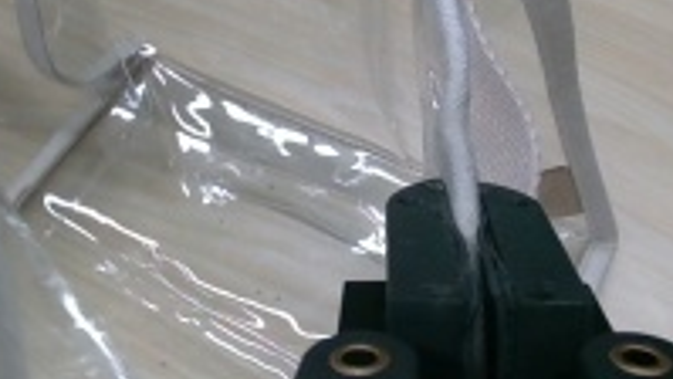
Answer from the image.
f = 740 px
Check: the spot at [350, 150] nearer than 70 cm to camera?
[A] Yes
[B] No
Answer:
[A] Yes
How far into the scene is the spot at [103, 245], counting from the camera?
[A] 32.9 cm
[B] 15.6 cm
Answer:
[A] 32.9 cm
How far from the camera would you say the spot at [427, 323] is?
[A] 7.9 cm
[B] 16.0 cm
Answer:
[A] 7.9 cm
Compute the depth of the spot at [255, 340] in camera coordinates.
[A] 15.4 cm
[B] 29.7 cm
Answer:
[B] 29.7 cm
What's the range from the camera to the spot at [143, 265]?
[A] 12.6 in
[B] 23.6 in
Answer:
[A] 12.6 in
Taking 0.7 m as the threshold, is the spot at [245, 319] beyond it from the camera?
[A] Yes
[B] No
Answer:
[B] No
